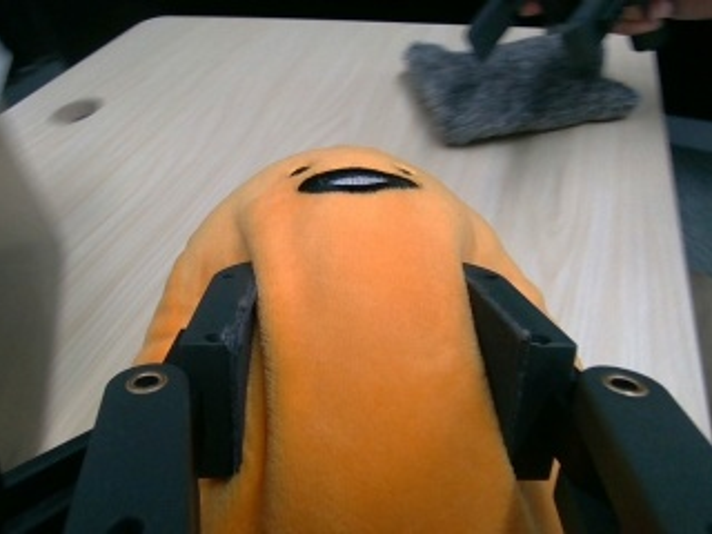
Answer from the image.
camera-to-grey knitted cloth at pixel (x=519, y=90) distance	381 millimeters
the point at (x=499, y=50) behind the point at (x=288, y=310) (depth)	345 millimeters
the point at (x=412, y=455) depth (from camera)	76 millimeters
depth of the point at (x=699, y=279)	399 millimeters
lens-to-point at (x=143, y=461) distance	51 millimeters
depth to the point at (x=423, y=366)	83 millimeters
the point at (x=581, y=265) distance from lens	288 millimeters
